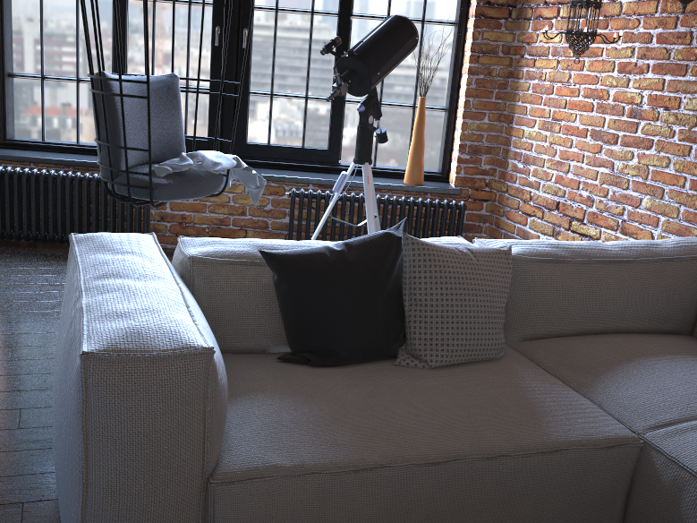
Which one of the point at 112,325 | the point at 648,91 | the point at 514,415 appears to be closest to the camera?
the point at 112,325

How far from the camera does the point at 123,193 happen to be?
3.31m

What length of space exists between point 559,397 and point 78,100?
3886 mm

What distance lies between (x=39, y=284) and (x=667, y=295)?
296cm

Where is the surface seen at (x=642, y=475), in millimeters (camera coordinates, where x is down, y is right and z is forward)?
(536, 738, 2005)

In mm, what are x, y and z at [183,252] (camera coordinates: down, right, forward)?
(-25, -486, 2331)

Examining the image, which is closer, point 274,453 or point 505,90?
point 274,453

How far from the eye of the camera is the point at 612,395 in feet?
7.37

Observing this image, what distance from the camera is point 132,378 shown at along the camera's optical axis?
1.52 m

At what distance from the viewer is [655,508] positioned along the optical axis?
1.95 metres

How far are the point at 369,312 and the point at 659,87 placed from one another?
2.10m

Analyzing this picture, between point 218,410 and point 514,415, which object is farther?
point 514,415

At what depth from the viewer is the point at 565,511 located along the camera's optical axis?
6.48ft

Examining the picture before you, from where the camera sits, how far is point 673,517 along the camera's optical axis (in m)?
1.90

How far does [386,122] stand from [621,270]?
4006 cm

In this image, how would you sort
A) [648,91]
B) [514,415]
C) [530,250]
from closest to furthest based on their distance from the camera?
[514,415] → [530,250] → [648,91]

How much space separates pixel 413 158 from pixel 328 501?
11.1 feet

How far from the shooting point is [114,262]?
6.86 feet

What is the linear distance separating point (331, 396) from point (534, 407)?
54cm

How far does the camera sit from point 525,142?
4.60 meters

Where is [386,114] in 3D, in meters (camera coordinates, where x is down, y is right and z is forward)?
(-7.76, 1.97, 42.06)

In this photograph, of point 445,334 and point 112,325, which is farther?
point 445,334

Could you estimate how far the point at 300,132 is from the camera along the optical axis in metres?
42.4
